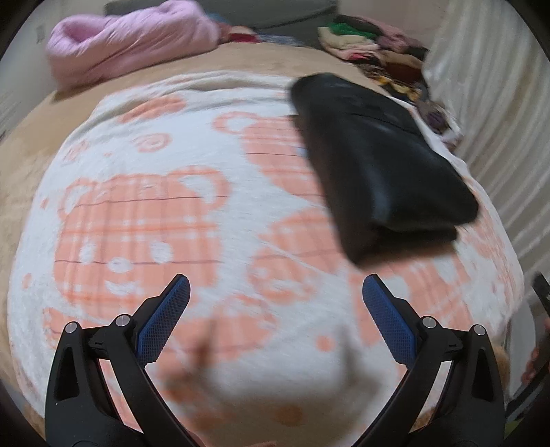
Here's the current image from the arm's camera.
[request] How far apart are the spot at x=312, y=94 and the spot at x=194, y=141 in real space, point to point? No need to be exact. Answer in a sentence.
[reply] The distance separating the spot at x=312, y=94 and the spot at x=194, y=141 is roughly 7 inches.
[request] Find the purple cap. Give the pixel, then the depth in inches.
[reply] This photo doesn't show any purple cap.
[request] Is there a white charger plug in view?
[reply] no
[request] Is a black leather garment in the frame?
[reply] yes
